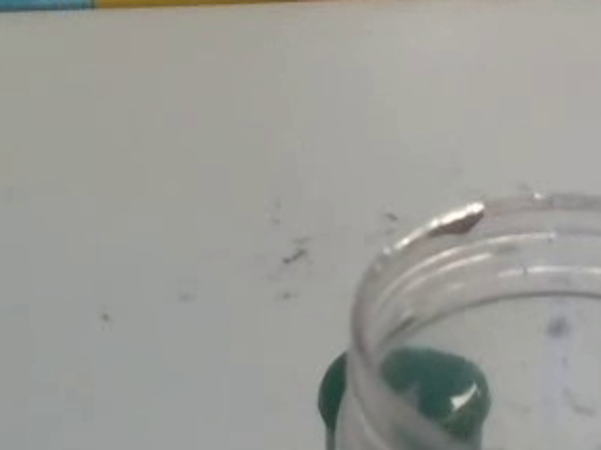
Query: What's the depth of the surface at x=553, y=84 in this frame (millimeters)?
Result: approximately 606 millimeters
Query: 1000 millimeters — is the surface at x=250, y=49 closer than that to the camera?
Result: yes
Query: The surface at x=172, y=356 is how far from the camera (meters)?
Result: approximately 0.430 meters
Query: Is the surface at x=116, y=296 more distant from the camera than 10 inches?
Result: yes
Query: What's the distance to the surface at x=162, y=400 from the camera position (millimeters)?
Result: approximately 410 millimeters
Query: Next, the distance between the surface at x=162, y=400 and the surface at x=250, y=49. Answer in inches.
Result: approximately 10.7 inches
